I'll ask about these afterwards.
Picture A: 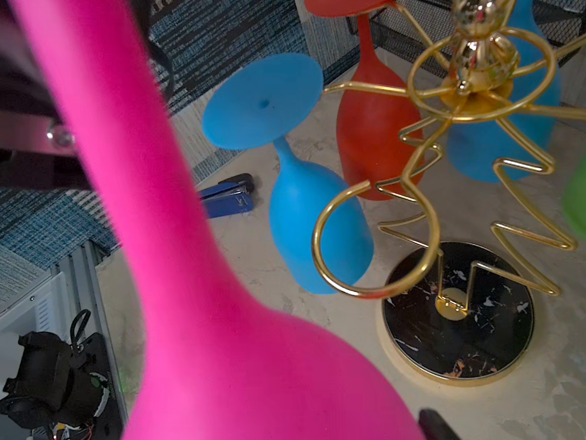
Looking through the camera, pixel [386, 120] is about 11.5 inches away.
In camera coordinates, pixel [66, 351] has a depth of 17.0 inches.
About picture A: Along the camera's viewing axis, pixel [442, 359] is 14.2 inches out.
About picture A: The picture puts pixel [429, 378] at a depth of 14.5 inches.
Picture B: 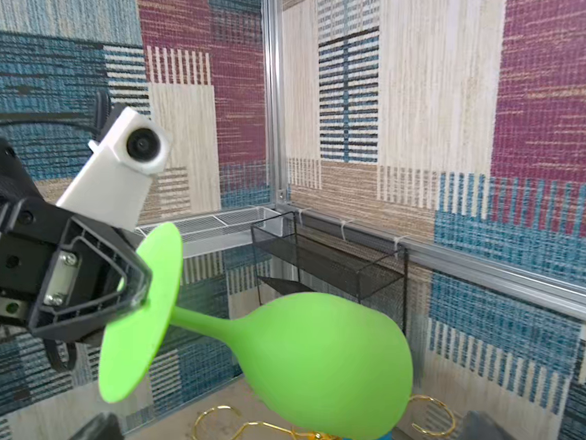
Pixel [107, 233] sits 7.8 inches from the camera.
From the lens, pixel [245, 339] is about 7.5 inches away.
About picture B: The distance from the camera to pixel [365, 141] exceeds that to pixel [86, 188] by 17.7 inches.
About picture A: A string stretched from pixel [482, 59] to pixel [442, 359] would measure 11.4 inches.
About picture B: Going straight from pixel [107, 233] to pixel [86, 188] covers 1.9 inches.
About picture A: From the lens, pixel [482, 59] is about 6.7 inches away.
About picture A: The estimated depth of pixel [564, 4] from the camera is 16.9 inches.
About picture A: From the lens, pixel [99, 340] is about 21.5 inches away.
